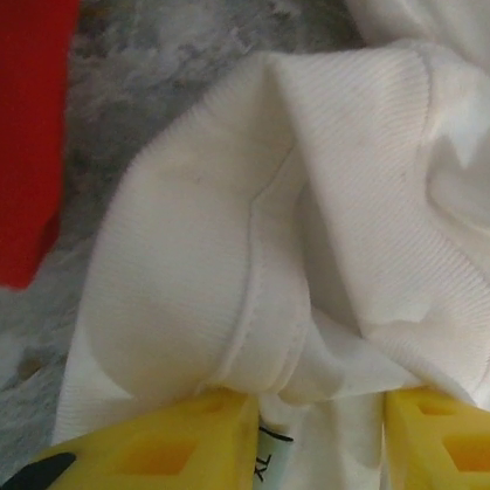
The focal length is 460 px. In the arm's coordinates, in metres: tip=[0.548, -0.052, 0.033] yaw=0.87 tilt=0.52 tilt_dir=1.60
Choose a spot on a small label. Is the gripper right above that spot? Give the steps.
Small label: at (274, 447)
Going straight down, the gripper lands at: (320, 410)
Gap right in the image ≈ -0.010 m
Gap up in the image ≈ -0.005 m
Image right, in the arm's axes = (cos(yaw), sin(yaw)) = (cos(0.87), sin(0.87)) = (0.645, 0.764)
Image up, in the arm's axes = (-sin(yaw), cos(yaw)) = (-0.764, 0.645)
Move = gap right × image right + gap up × image up = -0.010 × (0.645, 0.764) + (-0.005) × (-0.764, 0.645) = (-0.003, -0.011) m
Target = tip + move = (0.548, -0.052) + (-0.003, -0.011) = (0.545, -0.063) m
Length of the move = √((-0.003)² + (-0.011)²) = 0.011 m
Lined up (within 0.02 m)? 0.011 < 0.02, so yes
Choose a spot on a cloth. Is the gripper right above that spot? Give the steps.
Cloth: at (359, 225)
Going straight down, the gripper lands at: (320, 410)
Gap right in the image ≈ 0.001 m
Gap up in the image ≈ 0.039 m
Image right, in the arm's axes = (cos(yaw), sin(yaw)) = (cos(0.87), sin(0.87)) = (0.645, 0.764)
Image up, in the arm's axes = (-sin(yaw), cos(yaw)) = (-0.764, 0.645)
Move = gap right × image right + gap up × image up = 0.001 × (0.645, 0.764) + 0.039 × (-0.764, 0.645) = (-0.029, 0.026) m
Target = tip + move = (0.548, -0.052) + (-0.029, 0.026) = (0.519, -0.026) m
Length of the move = √((-0.029)² + 0.026²) = 0.039 m
Lined up (within 0.02 m)? 0.039 ≥ 0.02, so no
